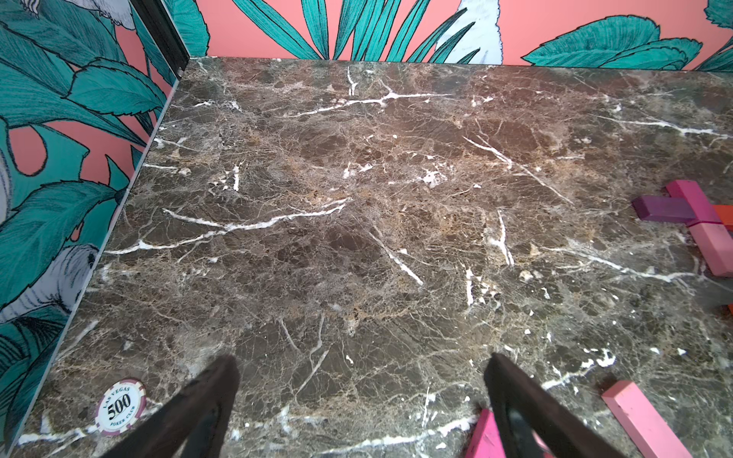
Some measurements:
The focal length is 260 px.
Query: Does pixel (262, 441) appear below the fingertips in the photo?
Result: yes
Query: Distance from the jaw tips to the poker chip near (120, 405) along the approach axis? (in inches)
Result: 2.9in
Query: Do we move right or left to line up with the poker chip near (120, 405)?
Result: left
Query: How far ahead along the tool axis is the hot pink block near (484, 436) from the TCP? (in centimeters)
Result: 5.6cm
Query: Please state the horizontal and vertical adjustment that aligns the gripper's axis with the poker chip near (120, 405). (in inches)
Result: left 8.5in, down 6.1in
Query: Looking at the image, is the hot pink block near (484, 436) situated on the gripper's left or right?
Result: right
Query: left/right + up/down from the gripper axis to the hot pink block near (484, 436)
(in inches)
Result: right 4.2in, down 6.5in
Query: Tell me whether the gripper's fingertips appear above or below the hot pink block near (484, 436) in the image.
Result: above
